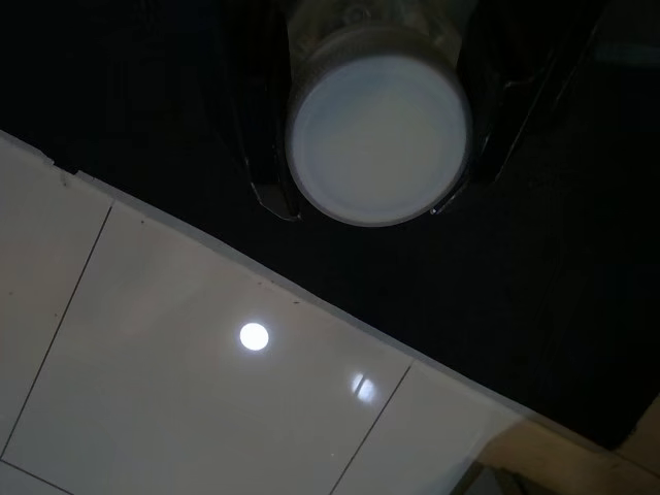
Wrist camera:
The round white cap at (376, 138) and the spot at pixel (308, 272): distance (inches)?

25.7 inches

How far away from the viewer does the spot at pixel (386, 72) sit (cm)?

6.9 centimetres

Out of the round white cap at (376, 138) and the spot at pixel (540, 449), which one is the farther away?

the spot at pixel (540, 449)

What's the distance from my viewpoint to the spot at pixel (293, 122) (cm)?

7.4 centimetres

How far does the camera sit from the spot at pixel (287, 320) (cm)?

74.2 centimetres

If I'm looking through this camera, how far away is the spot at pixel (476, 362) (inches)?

29.7 inches

